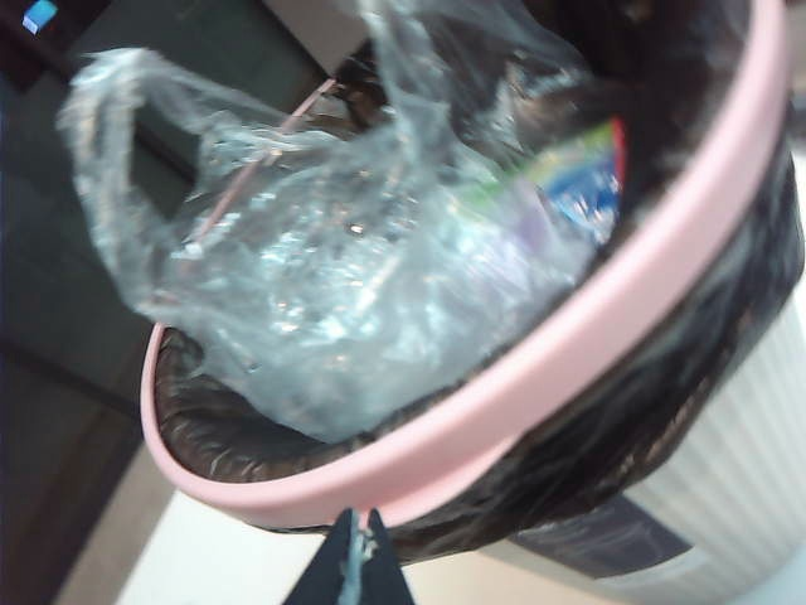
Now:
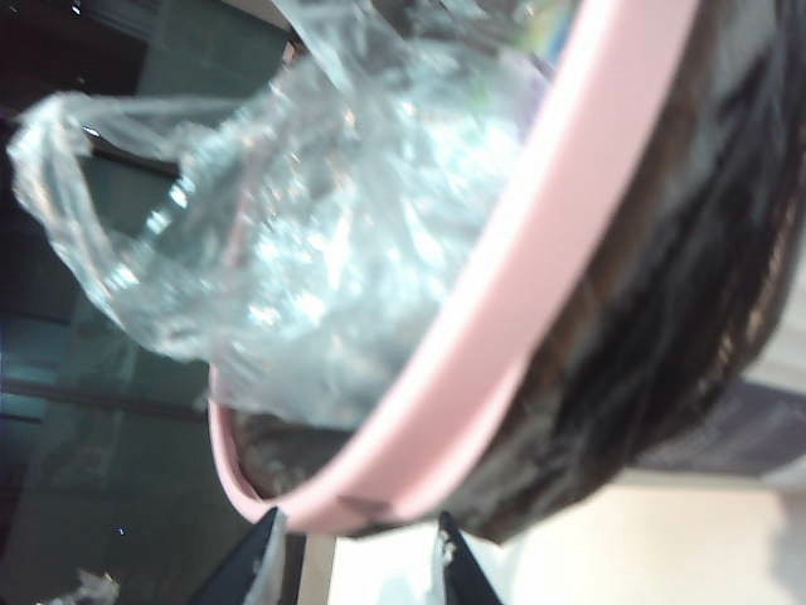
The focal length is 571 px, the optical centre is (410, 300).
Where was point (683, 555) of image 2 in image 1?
out of view
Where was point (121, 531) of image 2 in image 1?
out of view
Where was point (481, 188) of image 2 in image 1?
[490, 283]
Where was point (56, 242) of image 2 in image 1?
[81, 177]
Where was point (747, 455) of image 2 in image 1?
[596, 556]
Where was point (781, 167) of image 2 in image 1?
[707, 352]
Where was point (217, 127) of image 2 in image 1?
[249, 126]
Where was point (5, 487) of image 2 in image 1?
out of view
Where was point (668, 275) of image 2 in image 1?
[613, 400]
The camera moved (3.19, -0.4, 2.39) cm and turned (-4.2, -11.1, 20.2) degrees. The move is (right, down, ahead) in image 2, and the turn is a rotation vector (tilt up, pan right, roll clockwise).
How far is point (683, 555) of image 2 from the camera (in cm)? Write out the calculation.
Same point in image 1: out of view, so can't triangulate
Depth by eye ≈ 32.1 cm
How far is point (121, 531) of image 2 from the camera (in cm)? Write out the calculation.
Same point in image 1: out of view, so can't triangulate
Depth by eye ≈ 229.1 cm
